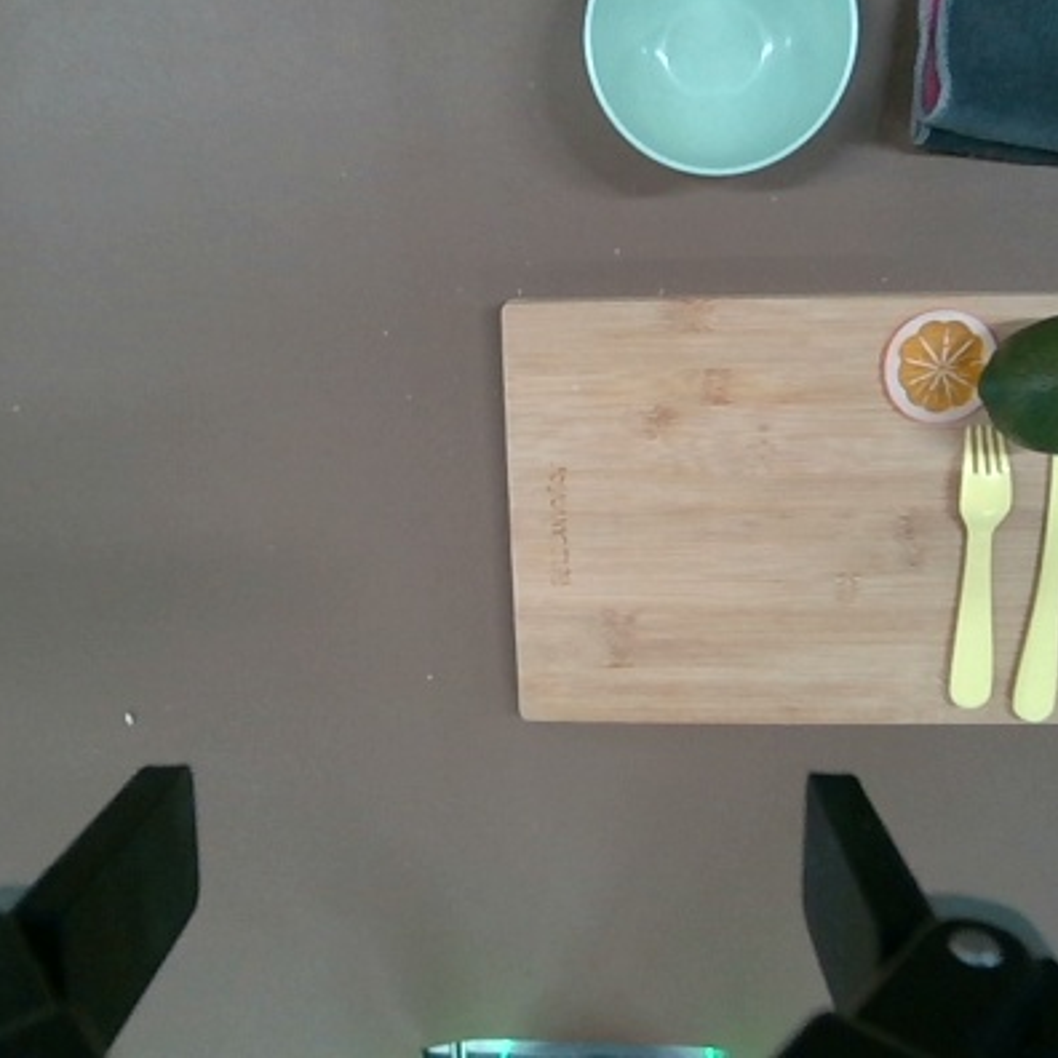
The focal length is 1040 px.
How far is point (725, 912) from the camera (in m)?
0.627
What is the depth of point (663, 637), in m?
0.572
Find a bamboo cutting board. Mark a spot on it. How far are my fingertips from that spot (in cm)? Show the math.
Where the fingertips would meet: pixel (510, 797), depth ≈ 16.4 cm
Bamboo cutting board: pixel (824, 506), depth ≈ 54.7 cm
Forward = object depth − fingertip depth = 54.7 − 16.4 = 38.3 cm
Right of the fingertips ≈ 14.1 cm
Down from the fingertips ≈ -1.5 cm
Total distance = √(forward² + right² + down²) = √(38.3² + 14.1² + (-1.5)²) = 40.8 cm
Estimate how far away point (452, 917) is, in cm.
64.1
